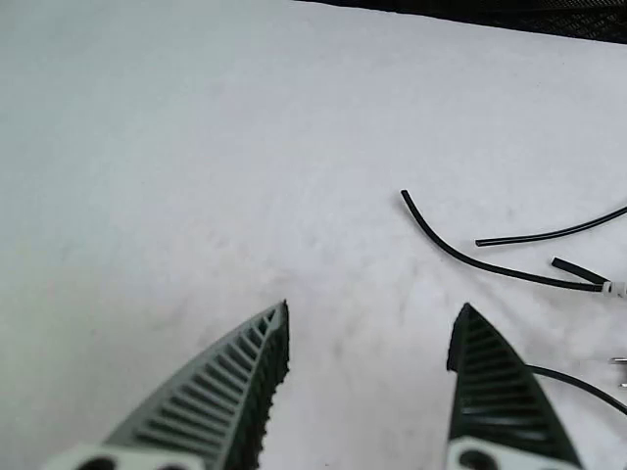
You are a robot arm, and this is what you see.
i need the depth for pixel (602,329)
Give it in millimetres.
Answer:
roughly 210 millimetres
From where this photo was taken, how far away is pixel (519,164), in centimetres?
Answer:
roughly 26.2 centimetres
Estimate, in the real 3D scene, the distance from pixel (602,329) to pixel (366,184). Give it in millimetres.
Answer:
roughly 135 millimetres
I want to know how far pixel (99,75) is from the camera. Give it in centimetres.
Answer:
roughly 30.7 centimetres
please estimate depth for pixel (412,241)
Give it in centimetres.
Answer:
roughly 23.6 centimetres
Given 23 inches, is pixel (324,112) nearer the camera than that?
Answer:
yes
